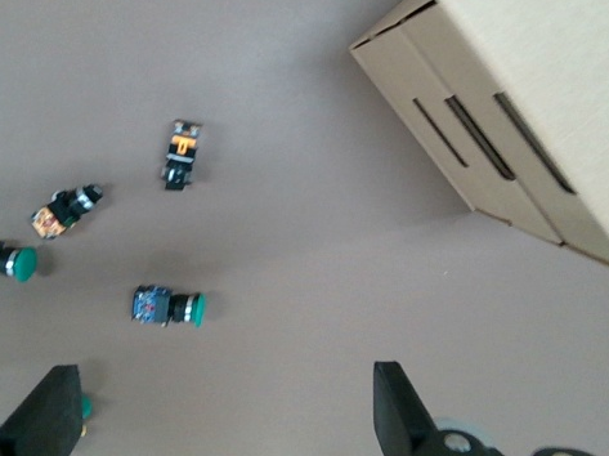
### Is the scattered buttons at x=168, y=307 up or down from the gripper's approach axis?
Down.

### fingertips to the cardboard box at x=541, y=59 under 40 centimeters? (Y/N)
Y.

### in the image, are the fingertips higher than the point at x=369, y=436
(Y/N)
Y.

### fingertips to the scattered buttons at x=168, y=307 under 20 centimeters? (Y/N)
N.

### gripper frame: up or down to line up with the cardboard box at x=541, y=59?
Up.

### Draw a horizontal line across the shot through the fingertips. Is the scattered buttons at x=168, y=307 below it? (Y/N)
N.

